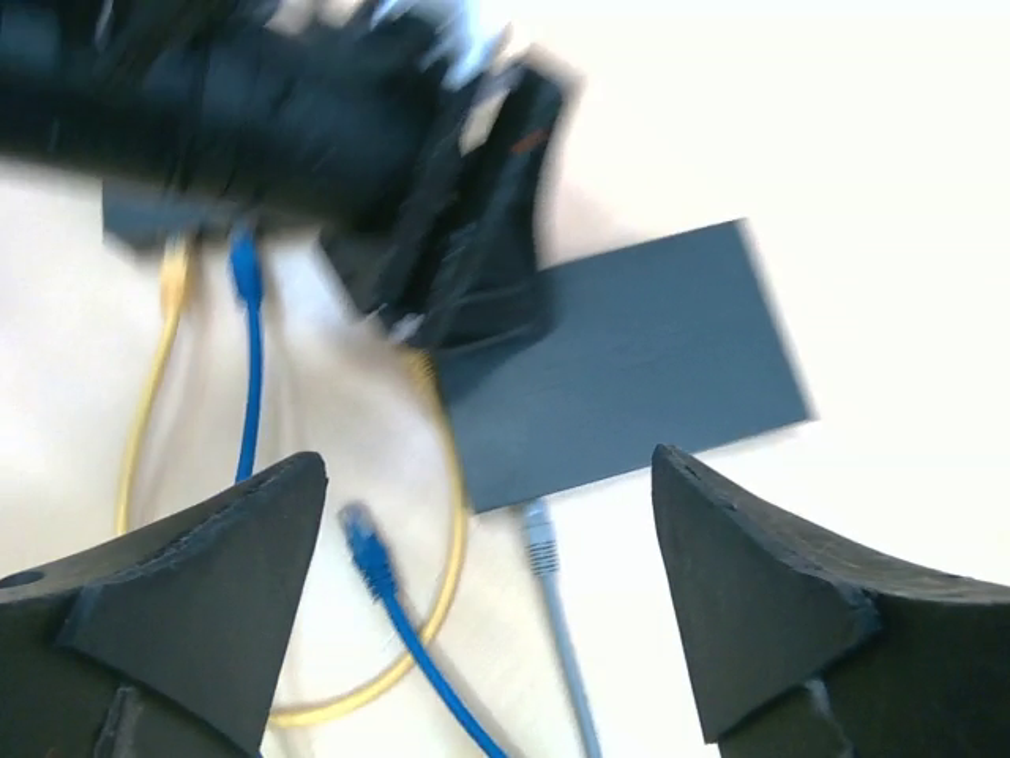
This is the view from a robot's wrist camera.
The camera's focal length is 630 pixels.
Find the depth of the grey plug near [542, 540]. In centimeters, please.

26.9 centimeters

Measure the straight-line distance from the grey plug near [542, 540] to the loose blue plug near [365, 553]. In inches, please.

3.0 inches

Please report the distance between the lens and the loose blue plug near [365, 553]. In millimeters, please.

271 millimeters

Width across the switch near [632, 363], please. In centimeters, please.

9.5 centimeters

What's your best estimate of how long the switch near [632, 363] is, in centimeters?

15.1 centimeters

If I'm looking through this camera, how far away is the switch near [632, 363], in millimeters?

273 millimeters

